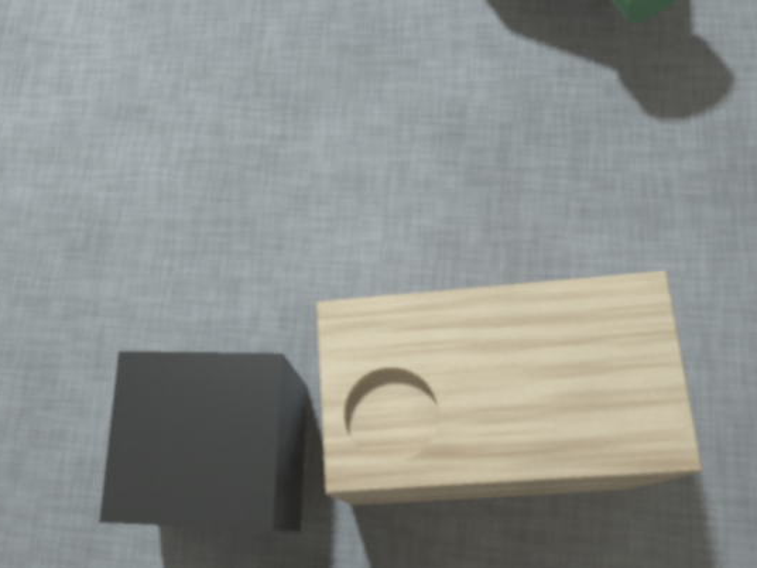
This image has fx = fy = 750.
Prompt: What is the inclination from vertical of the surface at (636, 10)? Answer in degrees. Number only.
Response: 0

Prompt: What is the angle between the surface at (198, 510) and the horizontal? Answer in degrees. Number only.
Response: 0

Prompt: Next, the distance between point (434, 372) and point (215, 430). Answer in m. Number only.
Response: 0.06

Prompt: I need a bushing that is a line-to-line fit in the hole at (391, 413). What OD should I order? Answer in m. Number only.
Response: 0.02

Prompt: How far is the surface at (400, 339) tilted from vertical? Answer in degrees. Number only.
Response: 90

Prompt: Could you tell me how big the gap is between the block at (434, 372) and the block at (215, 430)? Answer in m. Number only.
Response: 0.01

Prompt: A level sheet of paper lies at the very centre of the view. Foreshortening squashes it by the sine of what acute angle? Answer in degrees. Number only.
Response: 71

